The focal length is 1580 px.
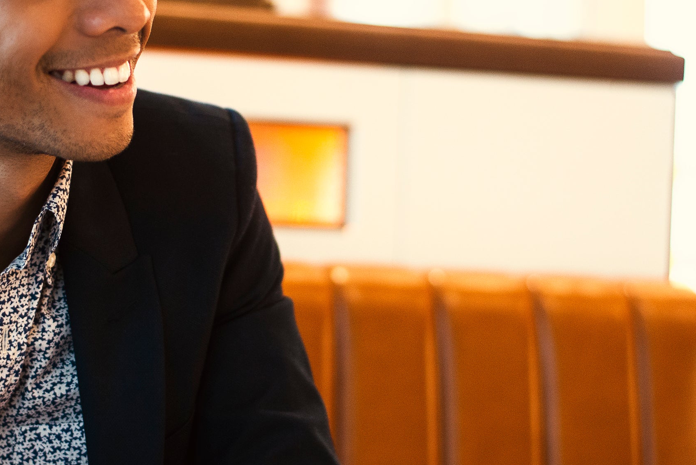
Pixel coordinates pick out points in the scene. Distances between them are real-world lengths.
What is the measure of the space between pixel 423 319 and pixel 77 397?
1.67ft

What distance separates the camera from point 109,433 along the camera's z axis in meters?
1.29

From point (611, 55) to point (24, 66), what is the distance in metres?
1.03

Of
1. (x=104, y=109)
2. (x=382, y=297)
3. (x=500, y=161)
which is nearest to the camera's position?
(x=104, y=109)

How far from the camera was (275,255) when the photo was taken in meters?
1.48

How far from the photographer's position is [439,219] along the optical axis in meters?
2.08

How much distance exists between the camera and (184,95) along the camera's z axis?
1.94 meters

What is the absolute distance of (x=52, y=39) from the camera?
1.24 meters

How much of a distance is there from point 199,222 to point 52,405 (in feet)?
0.68

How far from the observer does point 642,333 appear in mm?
1838

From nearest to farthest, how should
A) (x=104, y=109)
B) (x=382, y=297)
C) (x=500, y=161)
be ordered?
(x=104, y=109)
(x=382, y=297)
(x=500, y=161)

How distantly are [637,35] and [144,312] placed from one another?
133 inches

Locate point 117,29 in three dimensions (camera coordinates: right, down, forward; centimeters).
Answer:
(-18, -16, 124)

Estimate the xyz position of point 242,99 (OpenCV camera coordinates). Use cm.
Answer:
(-13, -16, 194)

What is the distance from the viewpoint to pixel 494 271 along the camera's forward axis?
1.87 metres

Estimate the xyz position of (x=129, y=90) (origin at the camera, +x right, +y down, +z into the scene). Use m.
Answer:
(-0.18, -0.12, 1.28)

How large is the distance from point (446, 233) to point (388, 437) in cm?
45

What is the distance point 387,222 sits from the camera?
2057mm

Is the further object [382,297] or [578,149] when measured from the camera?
[578,149]

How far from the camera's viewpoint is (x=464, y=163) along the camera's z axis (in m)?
2.07

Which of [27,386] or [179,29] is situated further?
[179,29]

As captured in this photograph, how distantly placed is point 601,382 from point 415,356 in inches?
9.3

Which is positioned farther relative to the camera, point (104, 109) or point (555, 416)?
point (555, 416)
